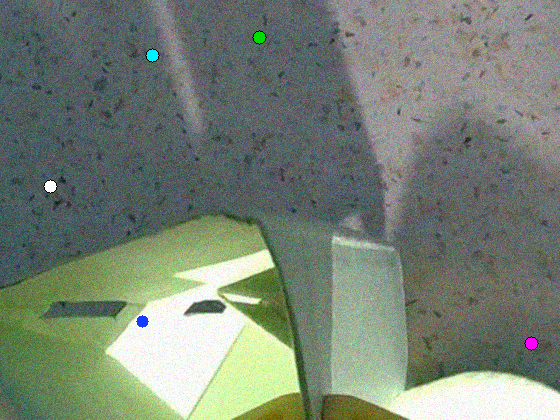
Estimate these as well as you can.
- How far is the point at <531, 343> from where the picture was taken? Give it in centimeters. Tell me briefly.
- Looks like 15.6 centimeters.
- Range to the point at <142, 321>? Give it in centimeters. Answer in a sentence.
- It's 17.2 centimeters away.
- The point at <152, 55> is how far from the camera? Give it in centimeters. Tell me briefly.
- Estimated at 18.5 centimeters.
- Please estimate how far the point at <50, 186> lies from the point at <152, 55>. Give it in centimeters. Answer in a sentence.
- That's roughly 5.2 centimeters.
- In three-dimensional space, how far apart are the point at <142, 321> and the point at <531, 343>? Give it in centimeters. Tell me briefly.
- About 10.8 centimeters.
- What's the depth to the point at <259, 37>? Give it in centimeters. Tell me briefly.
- About 17.7 centimeters from the camera.
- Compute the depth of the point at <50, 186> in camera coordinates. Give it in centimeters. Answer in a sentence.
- I'd estimate 19.1 centimeters.
